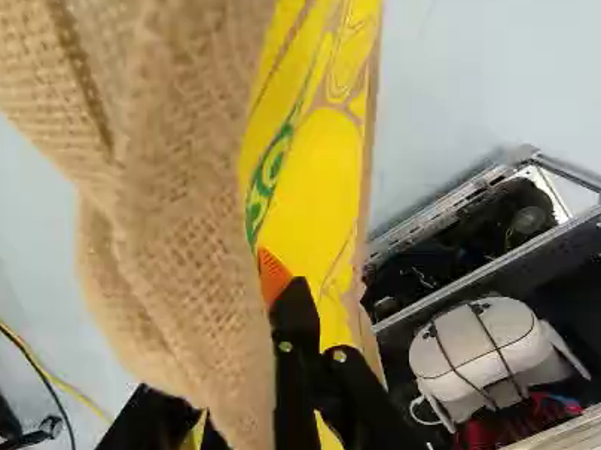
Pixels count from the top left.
(1) Depth reading at the spot at column 356, row 380?
Options: 65 millimeters | 35 millimeters | 121 millimeters | 223 millimeters
Solution: 121 millimeters
(2) Estimate how far the spot at column 12, row 404 lies from the spot at column 521, row 79 in the physical scene.
Options: 1759 millimeters | 883 millimeters
Solution: 1759 millimeters
(3) Check whether the distance from the camera to the spot at column 505, row 291 is below 200 millimeters.
Options: No | Yes
Solution: No
